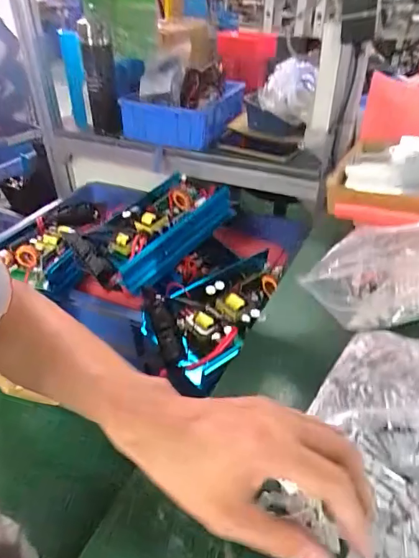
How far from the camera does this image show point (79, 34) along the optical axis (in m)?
0.823

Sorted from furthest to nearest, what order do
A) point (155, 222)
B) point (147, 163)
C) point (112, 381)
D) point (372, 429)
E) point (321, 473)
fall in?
point (147, 163)
point (155, 222)
point (372, 429)
point (112, 381)
point (321, 473)

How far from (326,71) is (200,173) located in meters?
0.331

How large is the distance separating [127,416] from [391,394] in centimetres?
22.0

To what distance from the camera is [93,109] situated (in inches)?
36.62

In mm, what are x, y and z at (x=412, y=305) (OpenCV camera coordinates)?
(220, 29, 441)

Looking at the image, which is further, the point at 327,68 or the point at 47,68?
the point at 47,68

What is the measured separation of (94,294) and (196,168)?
37.9 cm

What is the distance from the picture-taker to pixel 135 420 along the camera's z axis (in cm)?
26.2

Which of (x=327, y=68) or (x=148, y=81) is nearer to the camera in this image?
(x=327, y=68)

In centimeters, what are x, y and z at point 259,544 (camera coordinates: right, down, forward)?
(2.8, 14.8, 22.8)

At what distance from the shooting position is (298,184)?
83.5cm

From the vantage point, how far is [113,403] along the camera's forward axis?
0.912ft

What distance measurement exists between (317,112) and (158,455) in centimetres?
96.9

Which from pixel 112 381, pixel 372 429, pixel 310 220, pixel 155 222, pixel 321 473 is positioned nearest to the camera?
pixel 321 473

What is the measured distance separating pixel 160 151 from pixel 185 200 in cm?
16.5

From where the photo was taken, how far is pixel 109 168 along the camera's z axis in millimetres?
1040

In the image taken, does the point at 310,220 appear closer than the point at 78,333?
No

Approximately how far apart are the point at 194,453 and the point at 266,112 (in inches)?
33.76

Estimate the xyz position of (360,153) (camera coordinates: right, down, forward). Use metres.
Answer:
(0.257, -0.215, 0.694)

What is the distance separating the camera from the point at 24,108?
2.335 m

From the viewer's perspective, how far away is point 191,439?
24.3 centimetres

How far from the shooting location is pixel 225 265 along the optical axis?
74.7 cm
